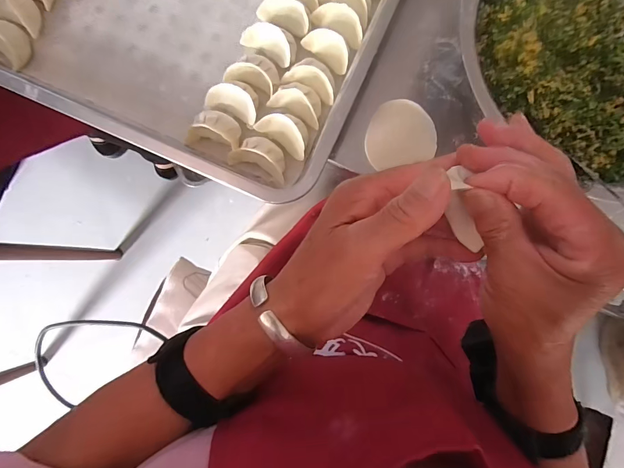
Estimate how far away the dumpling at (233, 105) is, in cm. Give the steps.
Edges: (206, 94), (256, 116)
Actual size ≈ 5.4 cm
Size in the image = √((256 − 206)² + (116 − 94)²) = 55 px
Focal length ≈ 360 px
Distance = focal length × actual size ÷ size in the image = 360 × 5.4 ÷ 55 = 35.3 cm
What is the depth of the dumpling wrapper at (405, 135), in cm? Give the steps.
Edges: (365, 135), (437, 135)
Actual size ≈ 7.6 cm
Size in the image = 437 − 365 = 72 px
Distance = focal length × actual size ÷ size in the image = 360 × 7.6 ÷ 72 = 38.0 cm
